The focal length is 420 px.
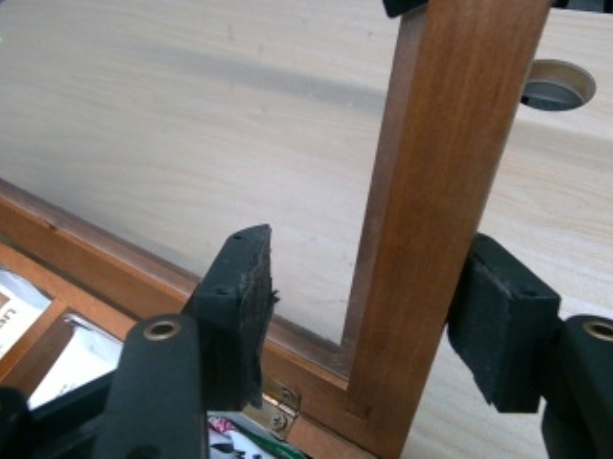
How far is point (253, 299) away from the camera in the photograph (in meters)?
0.08

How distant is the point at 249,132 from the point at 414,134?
8.29 inches

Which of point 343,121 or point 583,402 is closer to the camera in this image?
point 583,402

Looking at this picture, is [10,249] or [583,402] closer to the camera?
[583,402]

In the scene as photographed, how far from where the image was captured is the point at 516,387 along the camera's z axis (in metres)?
0.07

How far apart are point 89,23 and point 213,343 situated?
0.43m

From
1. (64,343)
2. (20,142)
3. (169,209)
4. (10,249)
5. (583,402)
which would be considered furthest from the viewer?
(20,142)

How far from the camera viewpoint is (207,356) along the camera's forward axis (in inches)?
2.94

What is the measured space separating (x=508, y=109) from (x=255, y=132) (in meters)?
0.22

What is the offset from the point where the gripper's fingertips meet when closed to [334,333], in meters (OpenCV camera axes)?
(0.000, 0.038, 0.073)

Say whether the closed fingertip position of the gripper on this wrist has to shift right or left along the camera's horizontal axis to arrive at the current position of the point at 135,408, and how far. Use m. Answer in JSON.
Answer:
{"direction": "left", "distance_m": 0.034}

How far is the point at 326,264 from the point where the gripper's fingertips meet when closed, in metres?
0.09

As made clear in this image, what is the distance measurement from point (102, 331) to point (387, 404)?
4.23 inches

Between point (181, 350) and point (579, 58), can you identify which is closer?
point (181, 350)

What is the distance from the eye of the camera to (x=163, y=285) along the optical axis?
0.15 m

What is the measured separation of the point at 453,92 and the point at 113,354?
0.466ft

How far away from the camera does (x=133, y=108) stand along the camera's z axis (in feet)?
1.01

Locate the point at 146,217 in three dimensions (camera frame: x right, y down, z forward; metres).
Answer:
(-0.093, -0.007, 0.244)

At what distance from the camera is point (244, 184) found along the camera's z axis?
0.24m

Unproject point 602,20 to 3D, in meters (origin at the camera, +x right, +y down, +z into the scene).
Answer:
(0.200, -0.142, 0.273)

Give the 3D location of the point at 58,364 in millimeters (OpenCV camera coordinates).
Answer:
(-90, 49, 152)

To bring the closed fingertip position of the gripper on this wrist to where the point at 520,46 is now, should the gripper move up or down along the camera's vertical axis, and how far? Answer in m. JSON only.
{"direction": "up", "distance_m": 0.037}

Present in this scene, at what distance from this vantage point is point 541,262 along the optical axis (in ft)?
0.62

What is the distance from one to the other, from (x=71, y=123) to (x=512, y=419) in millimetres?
333

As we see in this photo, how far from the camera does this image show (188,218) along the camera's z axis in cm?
23.8

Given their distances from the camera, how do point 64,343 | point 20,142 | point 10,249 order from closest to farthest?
1. point 64,343
2. point 10,249
3. point 20,142

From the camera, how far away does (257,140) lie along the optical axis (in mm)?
264
